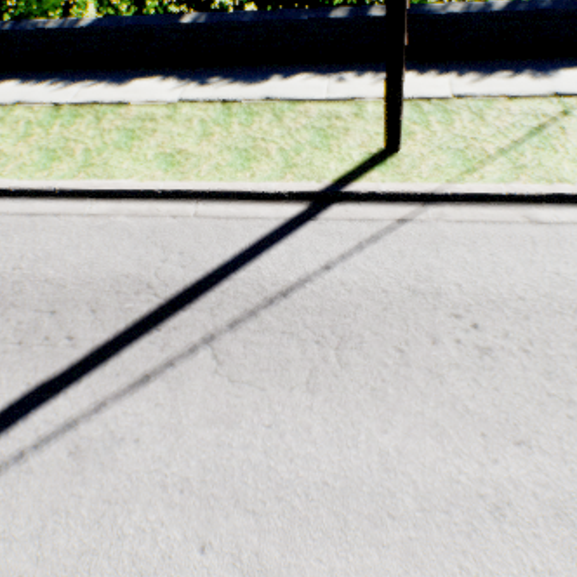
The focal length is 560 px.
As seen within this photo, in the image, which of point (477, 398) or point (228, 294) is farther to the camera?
point (228, 294)

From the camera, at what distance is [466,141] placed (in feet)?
22.0

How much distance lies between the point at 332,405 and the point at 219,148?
3.90 metres

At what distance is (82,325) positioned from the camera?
215 inches

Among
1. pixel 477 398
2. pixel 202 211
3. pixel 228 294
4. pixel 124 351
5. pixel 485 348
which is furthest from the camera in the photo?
pixel 202 211

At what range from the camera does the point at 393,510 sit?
408cm

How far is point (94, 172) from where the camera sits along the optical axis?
22.9ft

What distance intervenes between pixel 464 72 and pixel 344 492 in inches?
249

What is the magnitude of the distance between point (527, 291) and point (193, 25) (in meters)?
6.50

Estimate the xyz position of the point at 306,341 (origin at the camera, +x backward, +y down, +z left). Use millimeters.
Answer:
(-5082, 436, -168)

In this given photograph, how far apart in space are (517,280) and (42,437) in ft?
14.4

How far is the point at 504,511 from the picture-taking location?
13.1 feet

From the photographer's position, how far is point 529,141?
6.58m

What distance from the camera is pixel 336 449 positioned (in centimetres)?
440

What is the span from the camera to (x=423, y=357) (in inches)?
191

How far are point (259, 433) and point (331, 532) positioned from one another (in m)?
0.89

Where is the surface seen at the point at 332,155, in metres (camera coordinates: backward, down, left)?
(-6.76, -1.69, -0.56)

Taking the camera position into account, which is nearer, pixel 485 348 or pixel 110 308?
pixel 485 348

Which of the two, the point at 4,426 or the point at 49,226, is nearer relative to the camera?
the point at 4,426

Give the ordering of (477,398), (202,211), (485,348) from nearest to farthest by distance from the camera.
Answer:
(477,398)
(485,348)
(202,211)

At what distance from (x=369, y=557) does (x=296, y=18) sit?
287 inches

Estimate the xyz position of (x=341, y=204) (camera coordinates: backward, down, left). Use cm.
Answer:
(-631, -100, -61)

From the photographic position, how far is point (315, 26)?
8221mm
